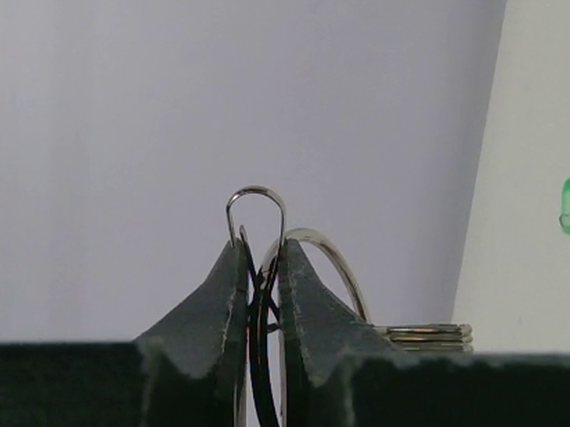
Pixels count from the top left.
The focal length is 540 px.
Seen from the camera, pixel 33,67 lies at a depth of 68 cm.
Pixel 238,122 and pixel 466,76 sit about 30 cm from each other.
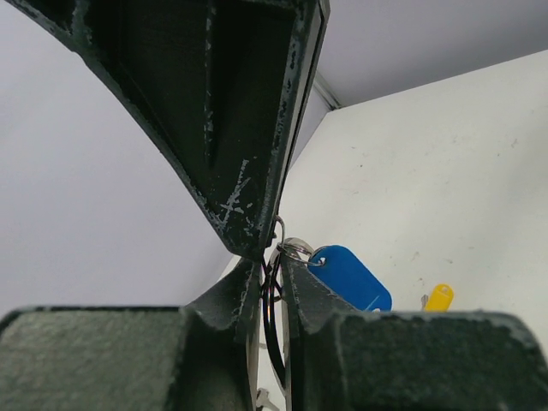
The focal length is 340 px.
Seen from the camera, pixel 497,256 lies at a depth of 39 cm.
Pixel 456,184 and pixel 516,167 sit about 8 cm from each other.
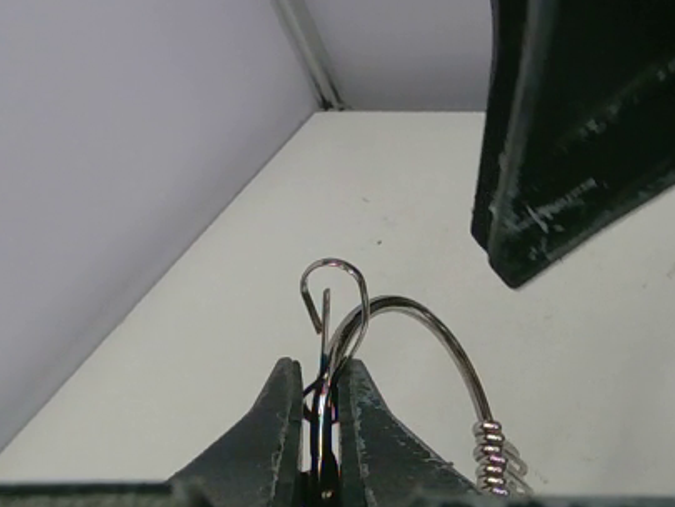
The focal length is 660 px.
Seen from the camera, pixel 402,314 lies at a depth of 57 cm.
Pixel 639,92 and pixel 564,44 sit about 2 cm from each other.
